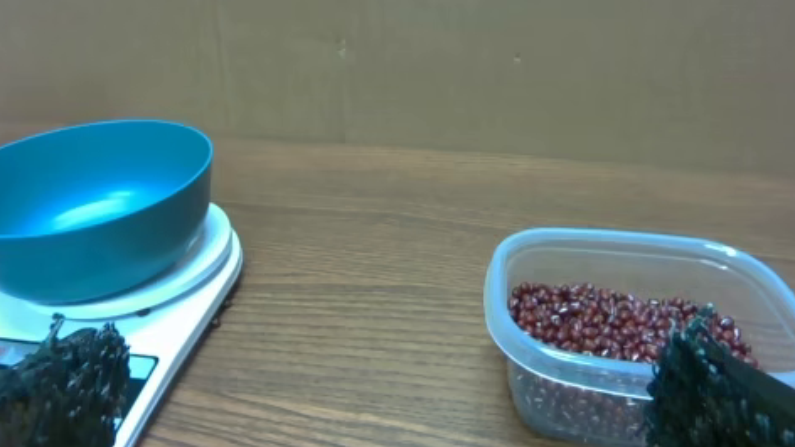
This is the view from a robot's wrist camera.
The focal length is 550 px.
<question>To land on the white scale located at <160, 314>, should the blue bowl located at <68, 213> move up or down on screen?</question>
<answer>Down.</answer>
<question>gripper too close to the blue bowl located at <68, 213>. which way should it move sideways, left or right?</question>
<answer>Right.</answer>
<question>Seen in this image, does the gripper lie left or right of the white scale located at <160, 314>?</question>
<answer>Right.</answer>
